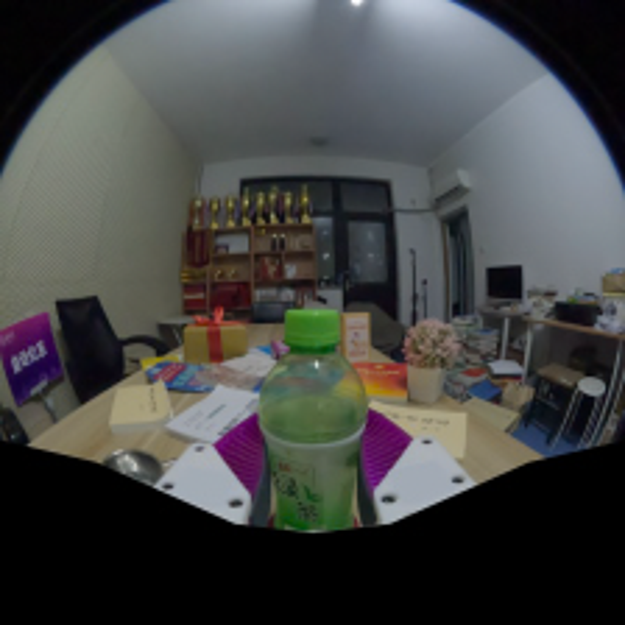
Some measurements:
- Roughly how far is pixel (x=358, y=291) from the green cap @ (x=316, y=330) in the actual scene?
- 3.53 m
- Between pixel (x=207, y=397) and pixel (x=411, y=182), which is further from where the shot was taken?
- Pixel (x=411, y=182)
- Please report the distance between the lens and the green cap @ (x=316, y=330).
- 0.10 m
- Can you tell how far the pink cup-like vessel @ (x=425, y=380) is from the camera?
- 0.41 m
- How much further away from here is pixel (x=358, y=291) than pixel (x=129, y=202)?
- 1.99 m
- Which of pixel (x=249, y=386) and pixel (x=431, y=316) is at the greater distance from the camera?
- Pixel (x=431, y=316)
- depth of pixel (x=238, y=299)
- 3.03 m
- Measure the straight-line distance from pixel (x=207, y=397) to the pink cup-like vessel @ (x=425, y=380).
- 0.42 m
